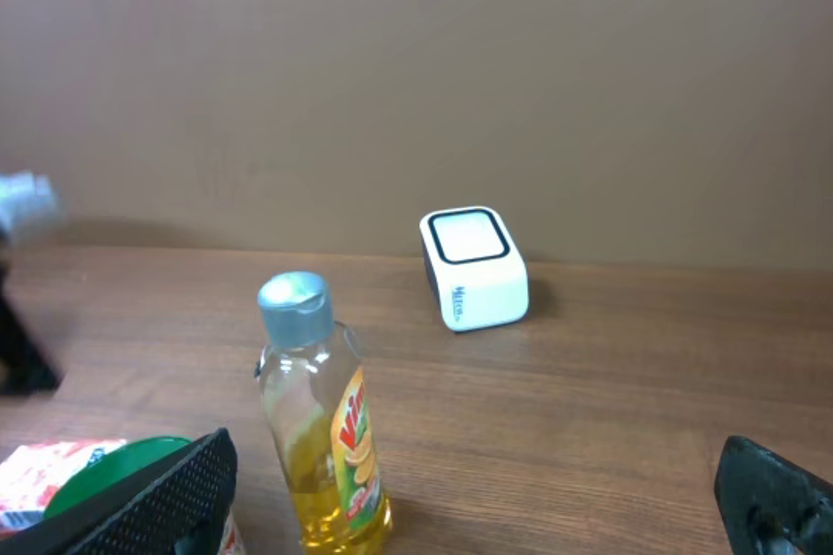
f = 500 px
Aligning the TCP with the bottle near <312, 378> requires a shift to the left.
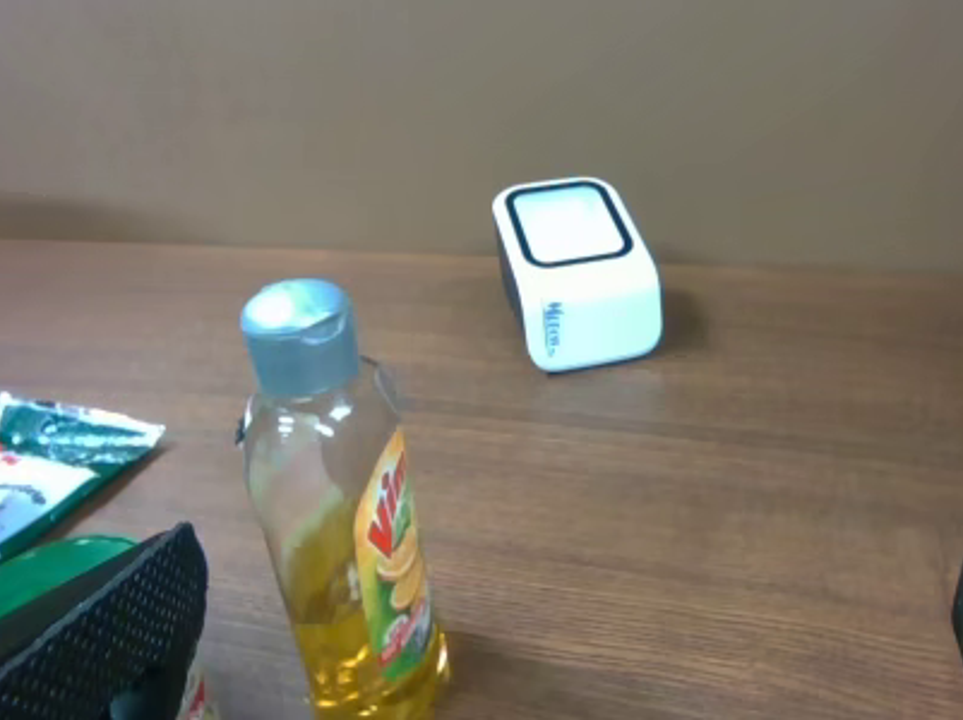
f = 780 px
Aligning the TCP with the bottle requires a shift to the left.
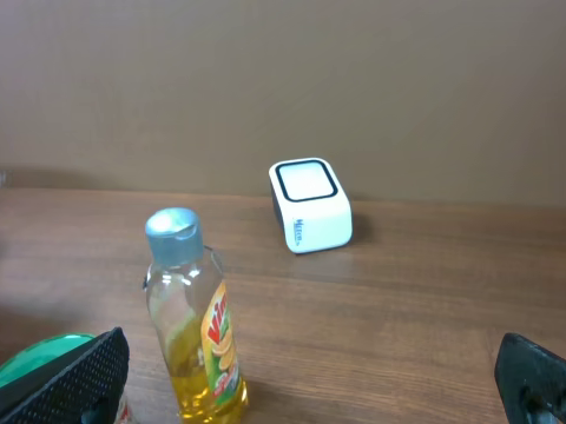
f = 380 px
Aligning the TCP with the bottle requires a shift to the left.
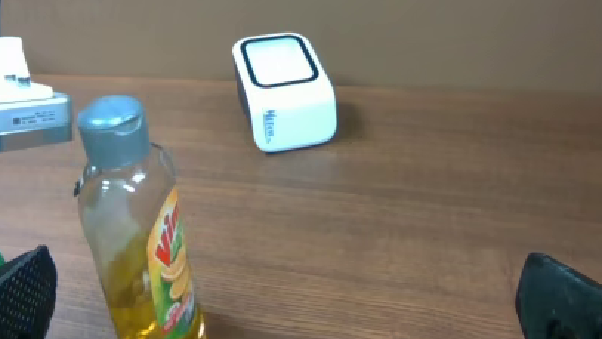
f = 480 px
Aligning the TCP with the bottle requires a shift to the left.
